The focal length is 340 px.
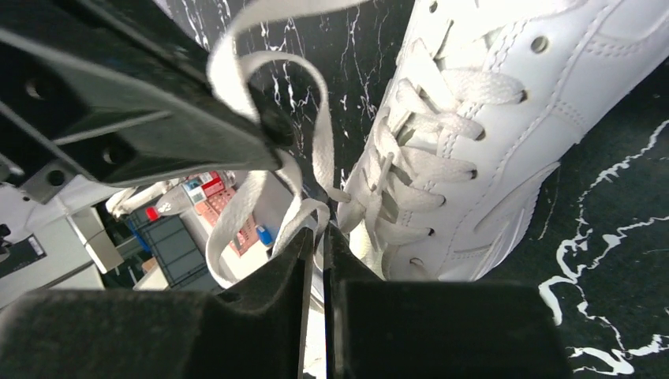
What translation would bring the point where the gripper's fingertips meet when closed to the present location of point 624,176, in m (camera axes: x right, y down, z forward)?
(0.137, -0.025, 0.002)

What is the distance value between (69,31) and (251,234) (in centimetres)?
94.9

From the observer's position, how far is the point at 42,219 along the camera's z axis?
0.398 meters

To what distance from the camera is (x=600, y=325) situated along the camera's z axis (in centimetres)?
20.0

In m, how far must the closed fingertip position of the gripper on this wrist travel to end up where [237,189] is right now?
0.832

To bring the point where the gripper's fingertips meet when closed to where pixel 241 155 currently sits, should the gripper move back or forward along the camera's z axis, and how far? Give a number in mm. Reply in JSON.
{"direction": "back", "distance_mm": 45}

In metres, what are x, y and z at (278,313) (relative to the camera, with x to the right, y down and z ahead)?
(-0.012, 0.026, 0.075)

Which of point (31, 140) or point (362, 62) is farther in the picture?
point (362, 62)

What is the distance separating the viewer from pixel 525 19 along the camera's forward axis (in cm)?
8.1

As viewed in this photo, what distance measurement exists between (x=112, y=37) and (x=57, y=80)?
36 mm

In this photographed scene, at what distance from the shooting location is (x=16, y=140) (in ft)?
0.395

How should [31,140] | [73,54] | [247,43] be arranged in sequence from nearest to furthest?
[73,54] → [31,140] → [247,43]

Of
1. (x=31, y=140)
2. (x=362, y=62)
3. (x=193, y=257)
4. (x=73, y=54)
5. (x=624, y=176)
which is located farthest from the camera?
(x=193, y=257)

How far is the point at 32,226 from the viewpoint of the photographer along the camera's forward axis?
0.393 meters

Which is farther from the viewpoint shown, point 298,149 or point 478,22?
point 298,149

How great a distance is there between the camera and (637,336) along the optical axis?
0.185 metres

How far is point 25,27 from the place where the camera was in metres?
0.085

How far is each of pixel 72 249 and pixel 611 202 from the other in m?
3.520

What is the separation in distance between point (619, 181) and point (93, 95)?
21.3cm

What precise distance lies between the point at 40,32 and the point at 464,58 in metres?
0.112

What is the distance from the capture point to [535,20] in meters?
0.080

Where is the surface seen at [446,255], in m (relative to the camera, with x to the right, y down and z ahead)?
(0.040, 0.022, 0.123)

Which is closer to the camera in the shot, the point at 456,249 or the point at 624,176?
the point at 456,249

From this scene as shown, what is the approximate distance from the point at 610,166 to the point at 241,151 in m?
0.162

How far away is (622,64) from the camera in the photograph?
0.089 metres

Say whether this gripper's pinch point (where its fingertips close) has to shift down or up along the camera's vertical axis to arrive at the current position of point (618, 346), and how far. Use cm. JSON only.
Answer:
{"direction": "down", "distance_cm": 7.2}

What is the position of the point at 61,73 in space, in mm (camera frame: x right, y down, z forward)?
(-87, -38, 107)
